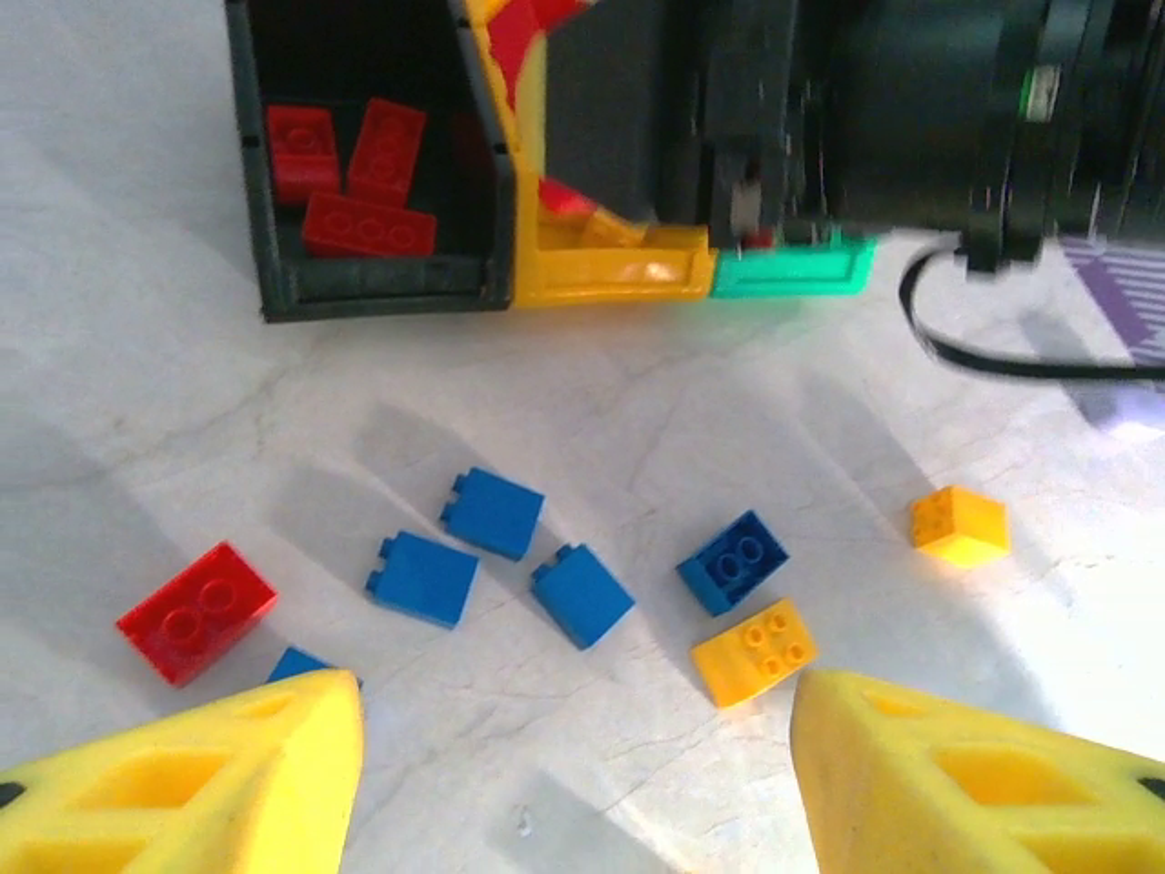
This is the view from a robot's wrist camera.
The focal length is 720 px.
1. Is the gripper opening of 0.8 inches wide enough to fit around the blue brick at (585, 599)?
no
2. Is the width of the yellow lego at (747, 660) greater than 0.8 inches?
yes
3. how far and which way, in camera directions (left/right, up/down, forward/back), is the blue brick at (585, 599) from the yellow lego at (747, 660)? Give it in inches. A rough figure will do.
left by 3 inches, up by 1 inch, back by 0 inches
